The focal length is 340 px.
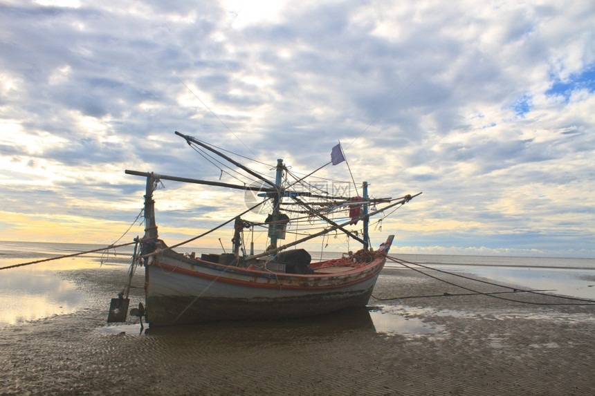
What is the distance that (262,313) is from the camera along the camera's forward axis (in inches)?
444

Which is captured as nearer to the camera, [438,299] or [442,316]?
[442,316]

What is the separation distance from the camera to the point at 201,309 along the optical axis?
10.4 metres

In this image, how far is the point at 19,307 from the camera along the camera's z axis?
1252cm

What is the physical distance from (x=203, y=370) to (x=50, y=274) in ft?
76.1

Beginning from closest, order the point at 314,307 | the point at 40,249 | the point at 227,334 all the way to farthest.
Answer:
1. the point at 227,334
2. the point at 314,307
3. the point at 40,249

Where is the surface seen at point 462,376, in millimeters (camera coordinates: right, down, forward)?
(3333, 3605, 6961)

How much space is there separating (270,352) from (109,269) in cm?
2899

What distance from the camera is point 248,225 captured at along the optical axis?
14156mm

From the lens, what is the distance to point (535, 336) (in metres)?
10.3

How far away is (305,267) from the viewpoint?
13.1 meters

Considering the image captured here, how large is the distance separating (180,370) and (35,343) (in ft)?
14.4

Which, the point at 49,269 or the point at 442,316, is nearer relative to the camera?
the point at 442,316

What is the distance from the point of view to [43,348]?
803 cm

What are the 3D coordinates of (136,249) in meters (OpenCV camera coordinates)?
(-4.67, 1.49, 10.01)

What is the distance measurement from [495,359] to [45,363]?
389 inches

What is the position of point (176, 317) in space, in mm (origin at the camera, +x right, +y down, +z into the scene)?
(-3603, 3552, 10227)

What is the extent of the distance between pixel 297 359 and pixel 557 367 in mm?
5779

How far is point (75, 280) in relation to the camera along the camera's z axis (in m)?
21.7

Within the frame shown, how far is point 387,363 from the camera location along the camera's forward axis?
25.2 feet

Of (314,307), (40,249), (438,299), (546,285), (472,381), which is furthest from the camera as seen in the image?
(40,249)

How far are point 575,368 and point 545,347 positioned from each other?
5.60 feet

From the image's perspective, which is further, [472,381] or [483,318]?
[483,318]
